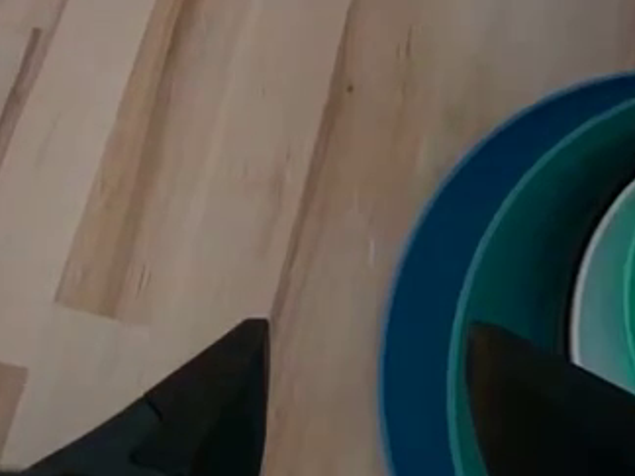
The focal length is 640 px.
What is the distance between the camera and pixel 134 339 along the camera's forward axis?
270mm

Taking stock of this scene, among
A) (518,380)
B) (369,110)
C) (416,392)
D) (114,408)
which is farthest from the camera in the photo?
(369,110)

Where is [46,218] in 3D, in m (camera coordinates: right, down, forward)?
(-0.122, -0.009, 0.283)

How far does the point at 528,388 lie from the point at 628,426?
0.014 meters

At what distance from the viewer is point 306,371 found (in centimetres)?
26.5

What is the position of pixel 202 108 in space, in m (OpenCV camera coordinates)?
(-0.053, -0.060, 0.295)

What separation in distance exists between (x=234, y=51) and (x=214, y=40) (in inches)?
0.45

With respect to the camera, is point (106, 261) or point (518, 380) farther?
point (106, 261)

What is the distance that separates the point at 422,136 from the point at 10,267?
0.193 meters

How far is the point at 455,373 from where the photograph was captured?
0.746 ft

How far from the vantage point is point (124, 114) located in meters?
0.295

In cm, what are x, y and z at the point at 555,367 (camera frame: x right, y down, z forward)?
(3.2, 1.7, 8.5)

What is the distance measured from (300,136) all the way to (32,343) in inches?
5.83

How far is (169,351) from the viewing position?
26.8 cm

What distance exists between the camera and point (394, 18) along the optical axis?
0.304 m

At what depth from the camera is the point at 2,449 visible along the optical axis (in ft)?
0.851

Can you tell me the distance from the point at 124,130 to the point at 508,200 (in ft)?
0.569

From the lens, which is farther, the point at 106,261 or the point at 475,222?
the point at 106,261

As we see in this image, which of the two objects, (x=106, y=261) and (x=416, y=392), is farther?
(x=106, y=261)

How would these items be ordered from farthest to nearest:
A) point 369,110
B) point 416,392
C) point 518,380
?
point 369,110 > point 416,392 > point 518,380

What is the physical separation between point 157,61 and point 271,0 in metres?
0.062

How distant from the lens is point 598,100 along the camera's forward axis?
0.849 ft

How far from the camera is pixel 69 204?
0.285m
